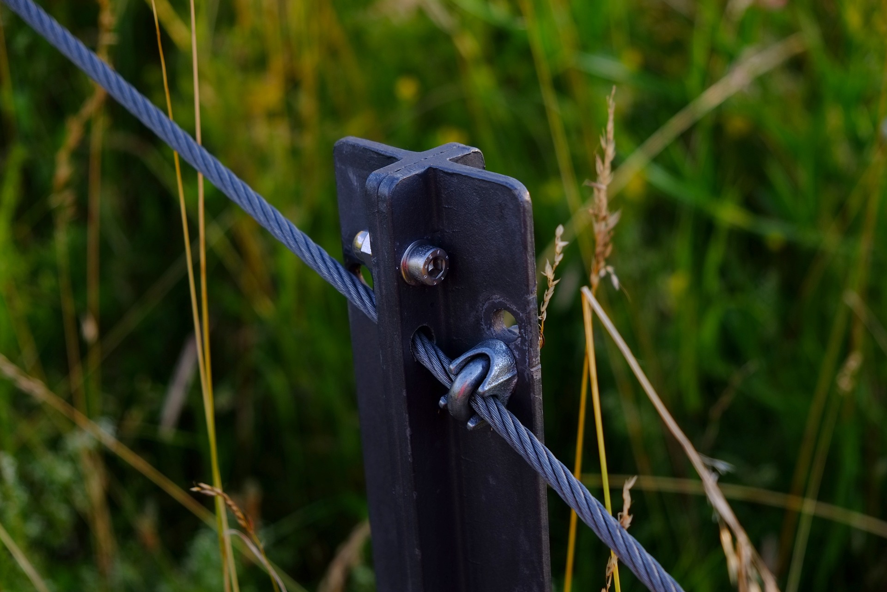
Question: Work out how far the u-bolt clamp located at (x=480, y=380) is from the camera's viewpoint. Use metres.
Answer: 0.361m, roughly.

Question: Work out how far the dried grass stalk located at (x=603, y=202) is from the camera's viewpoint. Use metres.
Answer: 0.448m, roughly.

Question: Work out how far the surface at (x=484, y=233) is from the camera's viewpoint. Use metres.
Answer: 0.361m, roughly.

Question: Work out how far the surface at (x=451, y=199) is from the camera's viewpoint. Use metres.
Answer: 0.364m, roughly.

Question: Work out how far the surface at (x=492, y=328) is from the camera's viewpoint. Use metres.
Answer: 0.370m, roughly.

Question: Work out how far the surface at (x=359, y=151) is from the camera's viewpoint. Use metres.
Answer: 0.402m, roughly.

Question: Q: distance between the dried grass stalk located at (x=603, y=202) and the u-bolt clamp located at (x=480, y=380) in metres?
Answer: Just about 0.112m.

